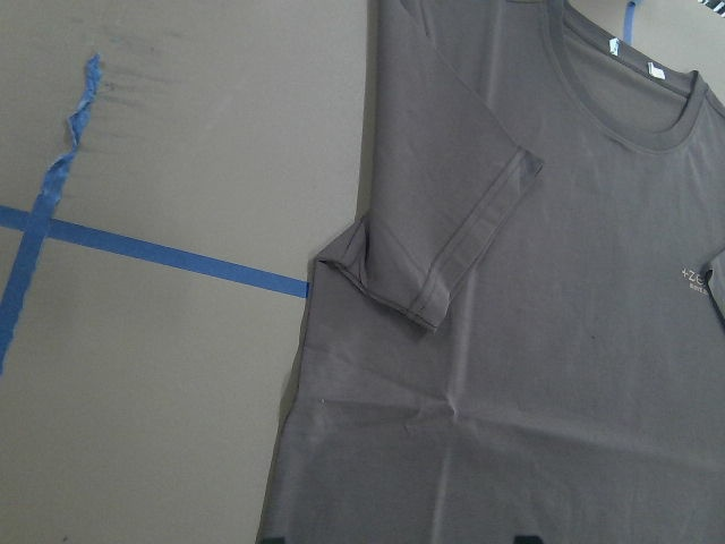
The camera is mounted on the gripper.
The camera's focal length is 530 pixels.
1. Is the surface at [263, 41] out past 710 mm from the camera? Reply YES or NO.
NO.
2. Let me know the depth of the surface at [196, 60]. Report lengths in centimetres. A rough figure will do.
31 cm.
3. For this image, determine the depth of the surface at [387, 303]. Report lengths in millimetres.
326 mm.
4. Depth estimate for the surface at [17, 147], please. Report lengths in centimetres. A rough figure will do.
26 cm.
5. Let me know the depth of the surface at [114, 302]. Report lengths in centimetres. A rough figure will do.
27 cm.
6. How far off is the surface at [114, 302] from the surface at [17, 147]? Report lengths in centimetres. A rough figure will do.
9 cm.
